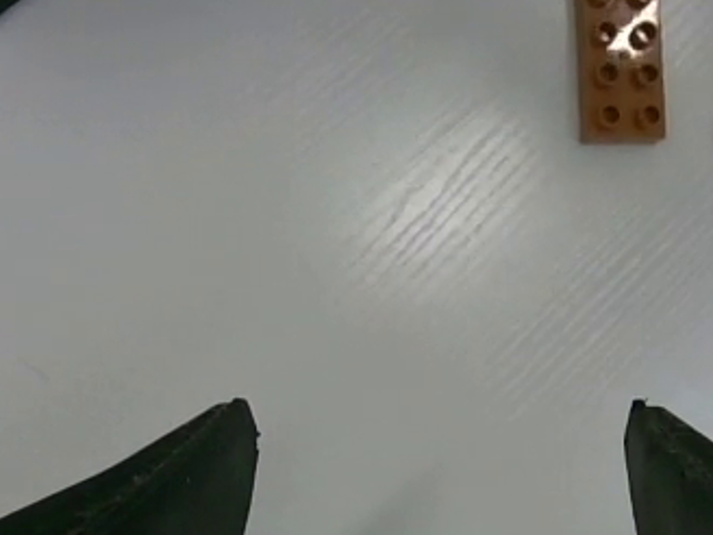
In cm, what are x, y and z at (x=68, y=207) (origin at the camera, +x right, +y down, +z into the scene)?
(-10.1, -2.0, 31.9)

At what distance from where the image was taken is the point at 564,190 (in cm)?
32.4

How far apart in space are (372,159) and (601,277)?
98 millimetres

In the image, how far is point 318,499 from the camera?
0.31 metres

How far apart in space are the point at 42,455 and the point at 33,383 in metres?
0.03

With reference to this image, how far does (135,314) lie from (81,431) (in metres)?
0.04

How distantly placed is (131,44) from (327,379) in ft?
0.46

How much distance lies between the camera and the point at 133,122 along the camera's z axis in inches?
12.71

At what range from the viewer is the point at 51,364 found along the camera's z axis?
1.030 ft

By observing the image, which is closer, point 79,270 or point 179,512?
point 179,512

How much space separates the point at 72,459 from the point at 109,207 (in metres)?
0.09

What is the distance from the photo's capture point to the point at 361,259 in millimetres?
320

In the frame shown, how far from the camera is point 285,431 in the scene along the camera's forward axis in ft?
1.03

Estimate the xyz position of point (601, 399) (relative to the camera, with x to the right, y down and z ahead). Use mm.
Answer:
(94, 51, 316)

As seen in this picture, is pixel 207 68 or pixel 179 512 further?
pixel 207 68

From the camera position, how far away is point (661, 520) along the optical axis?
0.12 meters

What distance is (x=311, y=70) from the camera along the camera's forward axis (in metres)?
0.33

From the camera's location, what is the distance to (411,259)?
0.32 meters

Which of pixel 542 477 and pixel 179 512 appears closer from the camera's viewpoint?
pixel 179 512

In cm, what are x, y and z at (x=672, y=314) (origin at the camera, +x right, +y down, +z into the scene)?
(12.4, 1.8, 32.0)

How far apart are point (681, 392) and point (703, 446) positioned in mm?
220
